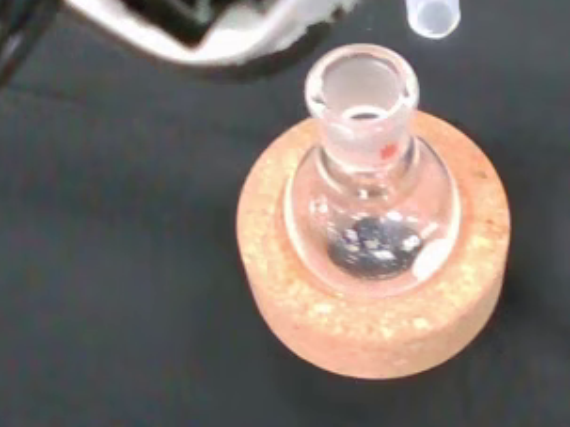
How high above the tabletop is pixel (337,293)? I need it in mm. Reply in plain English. Its height is 29 mm.
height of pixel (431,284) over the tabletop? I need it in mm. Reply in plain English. Its height is 30 mm.
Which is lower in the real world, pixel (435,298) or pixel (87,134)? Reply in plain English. Pixel (87,134) is lower.
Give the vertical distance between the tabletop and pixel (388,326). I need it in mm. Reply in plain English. Its height is 28 mm.
